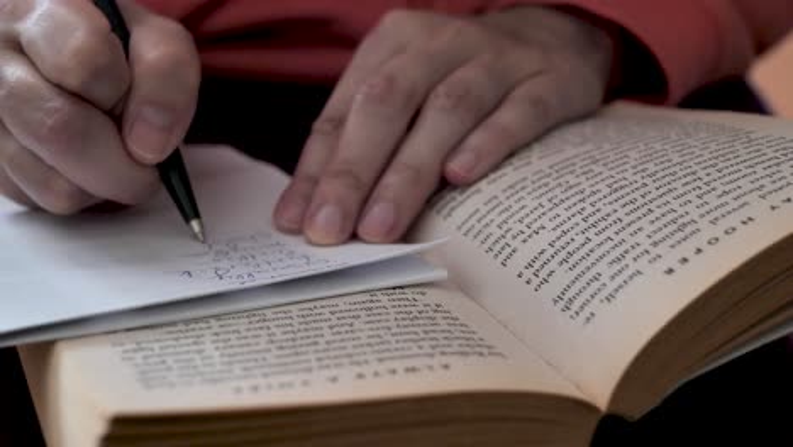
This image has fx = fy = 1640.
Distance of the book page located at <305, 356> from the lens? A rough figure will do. around 32 centimeters
